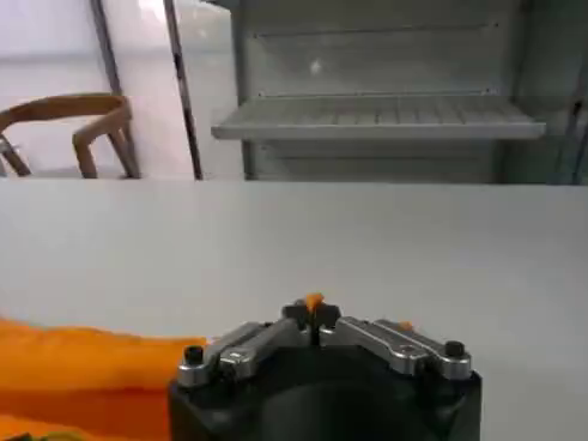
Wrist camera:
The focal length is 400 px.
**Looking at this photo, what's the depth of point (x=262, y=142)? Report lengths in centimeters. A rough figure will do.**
Approximately 151 centimeters.

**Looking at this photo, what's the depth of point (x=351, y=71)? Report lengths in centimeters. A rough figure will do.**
Approximately 137 centimeters.

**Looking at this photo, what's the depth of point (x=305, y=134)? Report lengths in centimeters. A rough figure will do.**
Approximately 112 centimeters.

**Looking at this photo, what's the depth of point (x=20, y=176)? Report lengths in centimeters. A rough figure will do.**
Approximately 168 centimeters.

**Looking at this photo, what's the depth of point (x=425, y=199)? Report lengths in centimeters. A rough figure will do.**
Approximately 50 centimeters.

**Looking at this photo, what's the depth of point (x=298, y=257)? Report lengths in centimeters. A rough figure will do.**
Approximately 40 centimeters.

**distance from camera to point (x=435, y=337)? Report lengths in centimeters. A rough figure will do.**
Approximately 29 centimeters.

